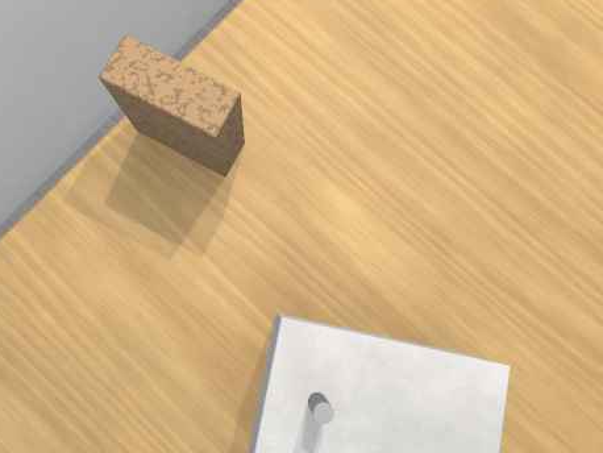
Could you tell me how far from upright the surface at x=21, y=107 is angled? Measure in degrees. 0
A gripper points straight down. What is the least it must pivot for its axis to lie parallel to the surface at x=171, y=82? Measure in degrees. 90
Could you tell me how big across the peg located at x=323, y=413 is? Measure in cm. 0.8
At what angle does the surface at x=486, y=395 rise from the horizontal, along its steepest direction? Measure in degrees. 0
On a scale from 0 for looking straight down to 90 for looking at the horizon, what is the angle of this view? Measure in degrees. 9
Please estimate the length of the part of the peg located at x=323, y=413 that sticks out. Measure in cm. 2.4
